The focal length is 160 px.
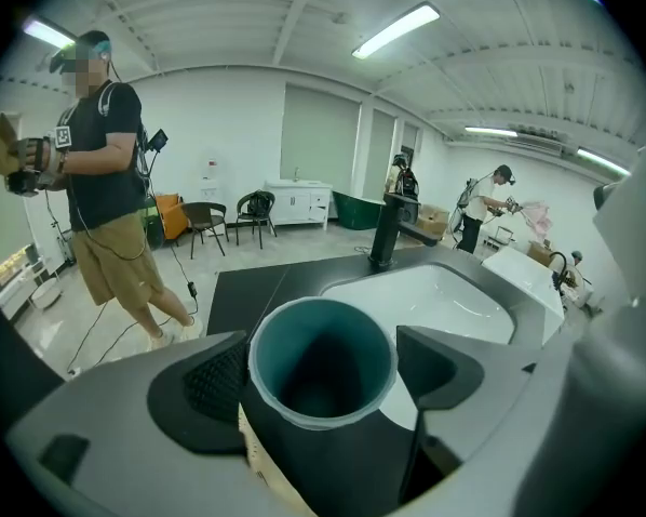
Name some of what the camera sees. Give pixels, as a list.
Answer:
- teal cup (320, 359)

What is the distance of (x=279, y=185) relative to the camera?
2.185 m

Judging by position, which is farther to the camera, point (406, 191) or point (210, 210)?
point (406, 191)

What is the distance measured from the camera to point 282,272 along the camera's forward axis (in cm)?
38.3

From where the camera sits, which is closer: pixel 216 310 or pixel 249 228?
pixel 216 310

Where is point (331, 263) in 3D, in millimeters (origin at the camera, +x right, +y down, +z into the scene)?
(22, 13, 430)

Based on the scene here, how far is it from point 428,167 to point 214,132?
5.035m

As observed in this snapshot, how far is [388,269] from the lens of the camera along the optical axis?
41.3cm

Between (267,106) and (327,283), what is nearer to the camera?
(327,283)

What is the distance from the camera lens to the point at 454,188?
382.8cm

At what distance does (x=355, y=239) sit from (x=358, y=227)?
20.75 inches

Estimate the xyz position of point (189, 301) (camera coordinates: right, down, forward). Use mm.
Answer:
(-1140, 375, 1153)

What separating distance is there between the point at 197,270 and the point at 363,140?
3.634 metres

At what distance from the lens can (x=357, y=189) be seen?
10.985 feet

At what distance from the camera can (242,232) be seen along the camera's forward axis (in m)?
2.509

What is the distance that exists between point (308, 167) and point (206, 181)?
175.7 centimetres

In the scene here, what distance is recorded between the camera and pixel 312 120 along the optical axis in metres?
2.371

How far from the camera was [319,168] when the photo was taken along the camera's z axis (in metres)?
2.880
